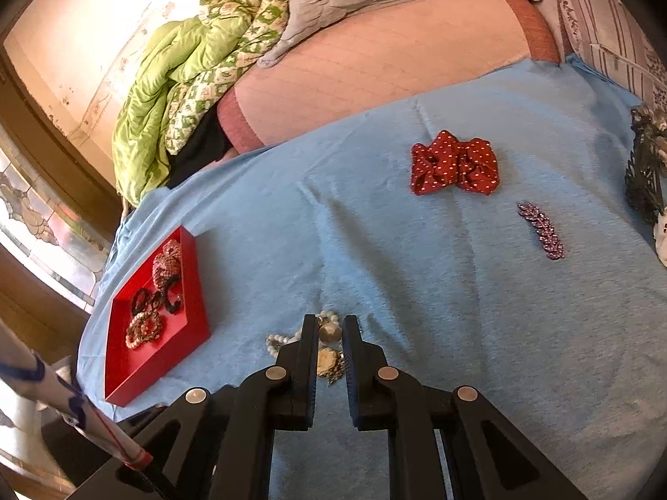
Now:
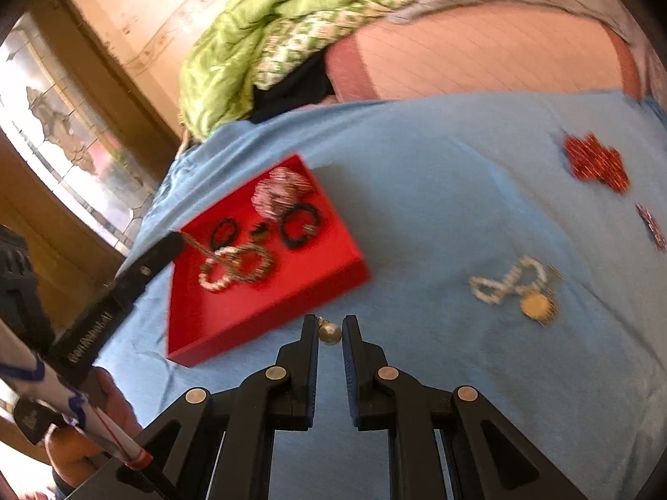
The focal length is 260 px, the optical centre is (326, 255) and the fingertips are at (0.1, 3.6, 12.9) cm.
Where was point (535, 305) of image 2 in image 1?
[323, 360]
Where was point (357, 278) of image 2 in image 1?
[202, 337]
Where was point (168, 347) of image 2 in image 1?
[104, 391]
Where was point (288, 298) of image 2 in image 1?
[165, 354]
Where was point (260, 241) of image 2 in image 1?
[158, 306]
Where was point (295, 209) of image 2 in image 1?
[173, 280]
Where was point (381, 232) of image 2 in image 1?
[224, 292]
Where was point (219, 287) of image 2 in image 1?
[134, 346]
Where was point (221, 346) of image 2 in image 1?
[136, 390]
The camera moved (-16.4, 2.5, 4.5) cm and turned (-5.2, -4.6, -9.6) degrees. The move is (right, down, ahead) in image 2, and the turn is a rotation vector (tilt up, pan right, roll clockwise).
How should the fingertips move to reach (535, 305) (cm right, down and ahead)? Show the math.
Same point in image 1: (323, 360)
Lens distortion: too large to triangulate
Depth ≈ 15.0 cm
Right of the camera ≈ 16.2 cm
Down from the camera ≈ 3.9 cm
From the fingertips = (right, down, depth) − fingertips = (16.2, 3.9, 15.0) − (0.1, 3.6, 12.9) = (16.1, 0.3, 2.1) cm
Between the fingers? no
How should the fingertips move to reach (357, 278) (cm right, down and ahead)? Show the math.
Same point in image 1: (202, 337)
Lens distortion: too large to triangulate
Depth ≈ 22.8 cm
Right of the camera = (x − centre x) × depth ÷ focal length = (357 − 326) × 22.8 ÷ 260 = 2.7 cm
Down from the camera = (y − centre y) × depth ÷ focal length = (278 − 255) × 22.8 ÷ 260 = 2.0 cm
From the fingertips = (right, down, depth) − fingertips = (2.7, 2.0, 22.8) − (0.1, 3.6, 12.9) = (2.6, -1.6, 9.9) cm
Between the fingers? no
